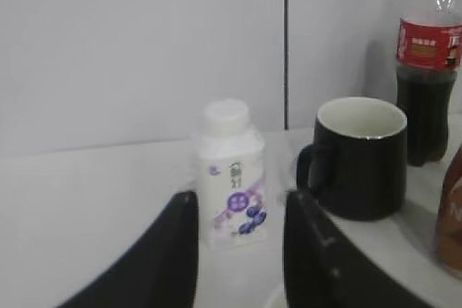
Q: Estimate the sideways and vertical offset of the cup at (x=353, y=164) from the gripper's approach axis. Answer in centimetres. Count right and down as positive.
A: (+10, +12)
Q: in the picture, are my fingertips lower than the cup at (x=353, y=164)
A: yes
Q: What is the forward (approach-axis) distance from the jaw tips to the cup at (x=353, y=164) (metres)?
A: 0.26
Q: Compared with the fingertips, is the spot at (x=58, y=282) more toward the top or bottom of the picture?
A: bottom
